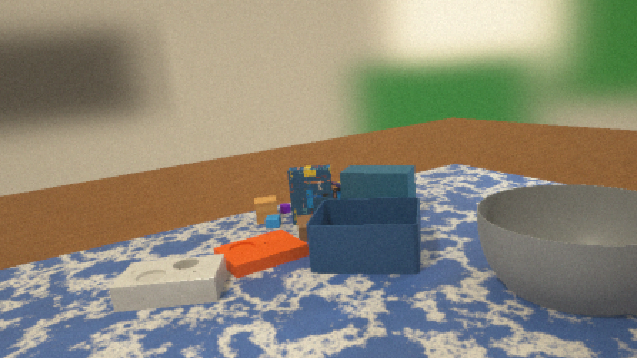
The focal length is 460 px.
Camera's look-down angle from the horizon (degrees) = 13 degrees
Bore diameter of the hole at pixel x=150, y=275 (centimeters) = 3.7 centimeters
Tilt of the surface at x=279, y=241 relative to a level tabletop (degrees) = 0 degrees
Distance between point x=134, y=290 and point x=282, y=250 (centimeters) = 20.3 centimeters
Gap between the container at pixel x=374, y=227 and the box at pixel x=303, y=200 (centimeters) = 7.7 centimeters
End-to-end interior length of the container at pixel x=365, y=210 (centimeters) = 14.2 centimeters
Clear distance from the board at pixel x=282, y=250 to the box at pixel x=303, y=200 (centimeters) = 6.7 centimeters
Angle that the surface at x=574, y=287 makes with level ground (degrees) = 73 degrees
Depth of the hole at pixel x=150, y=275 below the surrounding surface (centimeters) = 0.5 centimeters
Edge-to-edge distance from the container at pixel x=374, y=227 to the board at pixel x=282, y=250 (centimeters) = 1.4 centimeters
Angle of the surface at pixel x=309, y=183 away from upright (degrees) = 0 degrees
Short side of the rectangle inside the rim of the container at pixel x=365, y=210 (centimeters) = 11.8 centimeters
